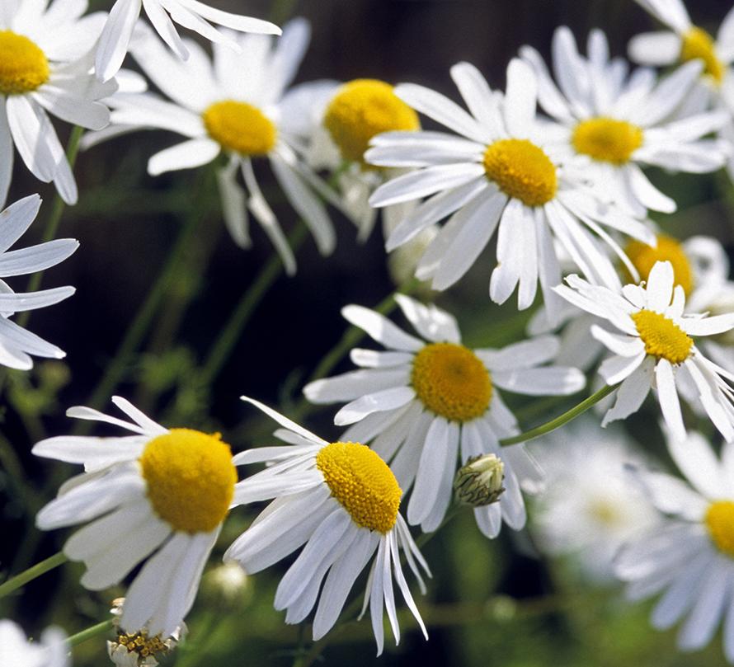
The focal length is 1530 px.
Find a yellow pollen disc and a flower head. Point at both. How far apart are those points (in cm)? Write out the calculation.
Yellow pollen disc: at (189, 479), depth ≈ 16.1 cm
Flower head: at (326, 528), depth ≈ 17.6 cm
Difference in the image plane ≈ 1.6 cm
Depth difference = 17.6 - 16.1 = 1.5 cm
Distance = √(difference in the image plane² + depth difference²) = √(1.6² + 1.5²) = 2.2 cm
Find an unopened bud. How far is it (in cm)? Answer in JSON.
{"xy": [480, 481], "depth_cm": 18.4}
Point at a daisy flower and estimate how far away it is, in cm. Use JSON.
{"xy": [494, 190], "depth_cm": 20.9}
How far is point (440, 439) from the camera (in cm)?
19.8
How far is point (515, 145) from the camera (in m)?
0.212
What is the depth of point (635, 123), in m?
0.242
